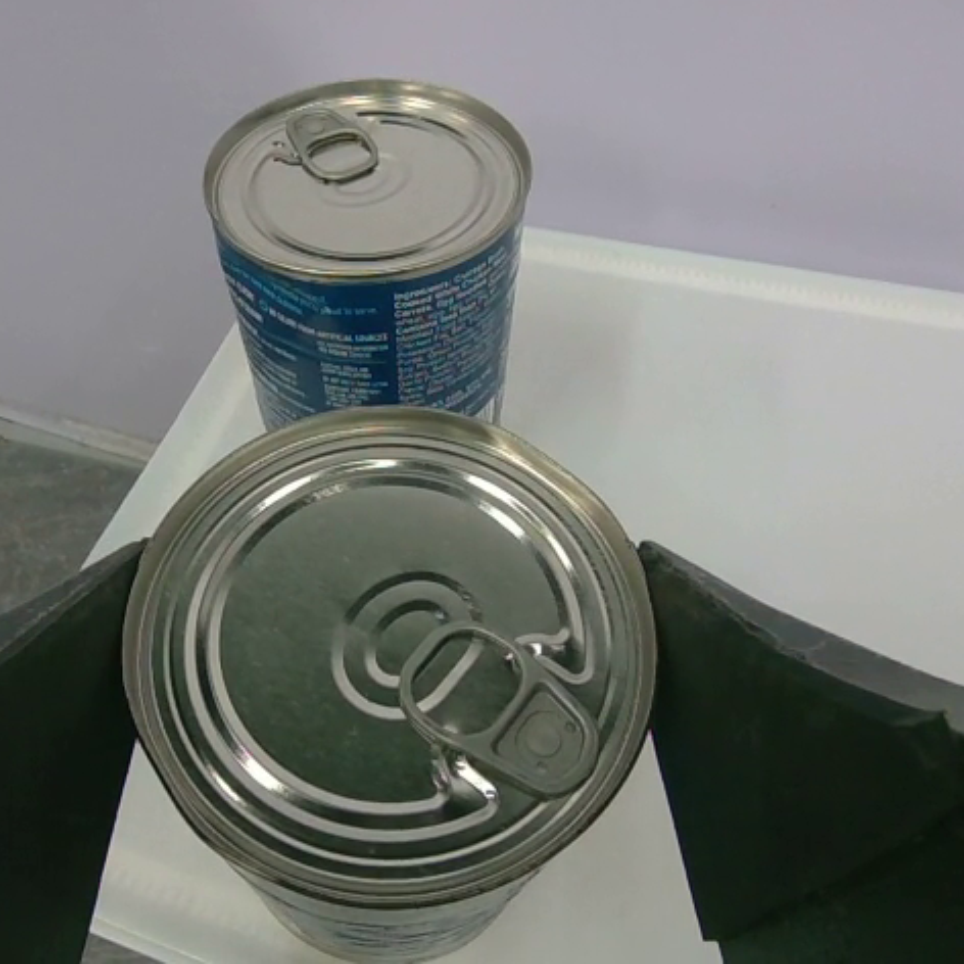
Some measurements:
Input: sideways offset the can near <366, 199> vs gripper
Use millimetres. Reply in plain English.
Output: The lateral move that lines the hand up with the can near <366, 199> is 7 millimetres to the left.
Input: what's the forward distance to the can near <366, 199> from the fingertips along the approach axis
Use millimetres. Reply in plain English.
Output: Moving straight along its axis, the tool tip reaches the level of the can near <366, 199> after 108 millimetres.
